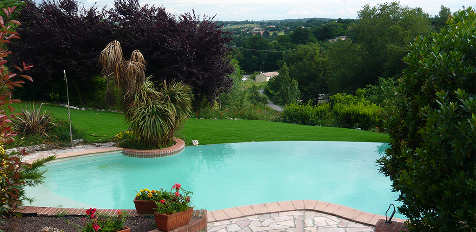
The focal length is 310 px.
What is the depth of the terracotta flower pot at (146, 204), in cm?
406.6
